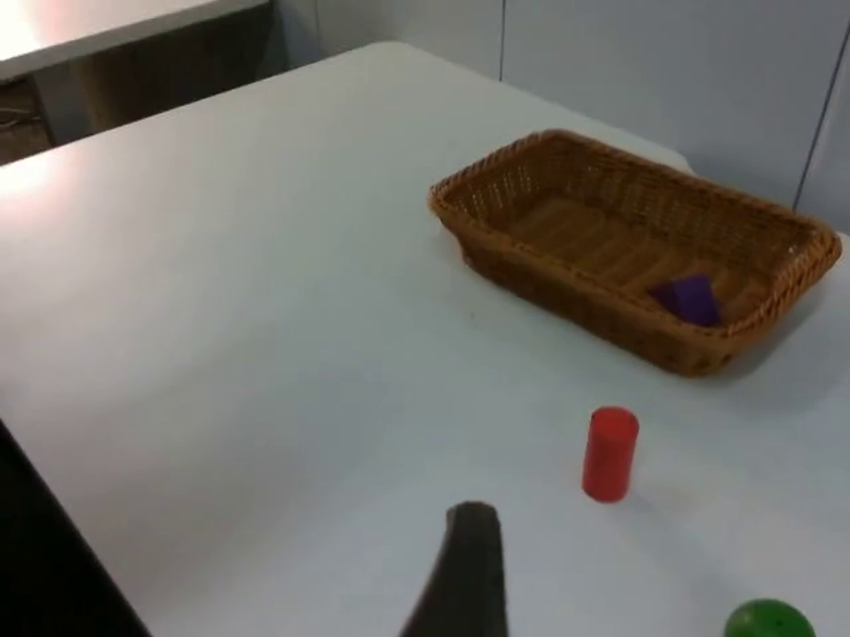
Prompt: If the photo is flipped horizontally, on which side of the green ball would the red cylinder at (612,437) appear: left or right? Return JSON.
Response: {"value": "right"}

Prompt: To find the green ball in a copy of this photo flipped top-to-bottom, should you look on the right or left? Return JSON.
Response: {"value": "right"}

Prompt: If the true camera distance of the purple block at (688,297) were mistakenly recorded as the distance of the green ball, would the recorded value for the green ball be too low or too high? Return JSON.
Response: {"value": "too high"}

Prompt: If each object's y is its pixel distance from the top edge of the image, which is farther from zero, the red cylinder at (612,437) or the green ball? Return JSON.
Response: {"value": "the green ball"}

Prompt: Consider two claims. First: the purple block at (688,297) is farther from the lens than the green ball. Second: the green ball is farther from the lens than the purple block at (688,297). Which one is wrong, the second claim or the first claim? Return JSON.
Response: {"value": "the second claim"}

